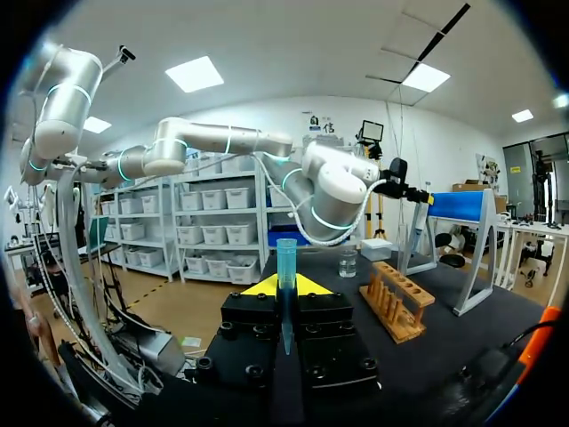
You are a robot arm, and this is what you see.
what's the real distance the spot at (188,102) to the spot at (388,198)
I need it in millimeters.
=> Around 3417 mm, point to point.
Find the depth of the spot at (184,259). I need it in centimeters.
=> The spot at (184,259) sits about 232.0 cm away.
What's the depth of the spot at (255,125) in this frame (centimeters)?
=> Maybe 257.1 cm.
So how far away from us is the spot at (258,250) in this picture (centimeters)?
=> Estimated at 236.1 cm.
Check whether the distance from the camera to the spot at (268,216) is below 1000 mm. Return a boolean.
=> false
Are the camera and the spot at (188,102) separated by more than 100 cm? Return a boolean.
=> true
